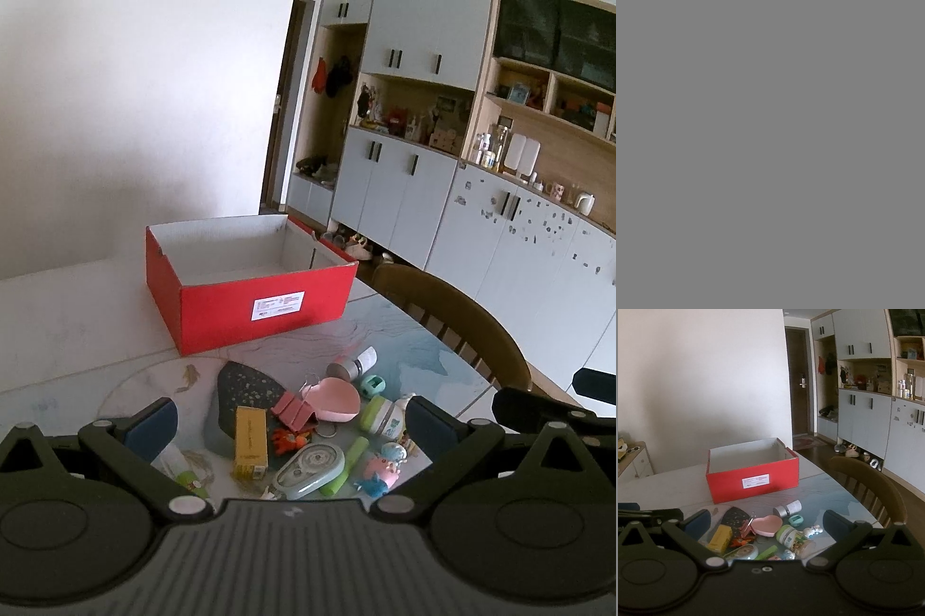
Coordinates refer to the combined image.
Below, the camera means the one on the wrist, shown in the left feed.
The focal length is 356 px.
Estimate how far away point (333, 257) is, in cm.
55.6
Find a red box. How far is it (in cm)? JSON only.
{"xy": [249, 294], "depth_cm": 43.6}
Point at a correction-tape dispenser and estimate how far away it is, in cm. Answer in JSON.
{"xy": [310, 469], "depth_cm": 31.2}
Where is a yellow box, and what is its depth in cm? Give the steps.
Pixel: (251, 443)
Endpoints: (234, 443), (267, 444)
Apparent size = √((267 − 234)² + (444 − 443)²) = 33 px
True size ≈ 3.1 cm
Distance from the camera = focal length × true size / apparent size = 356 × 3.1 / 33 = 33.4 cm
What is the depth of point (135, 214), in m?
1.18
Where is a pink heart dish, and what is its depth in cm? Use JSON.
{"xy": [336, 403], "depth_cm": 38.5}
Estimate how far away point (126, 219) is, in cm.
117.0
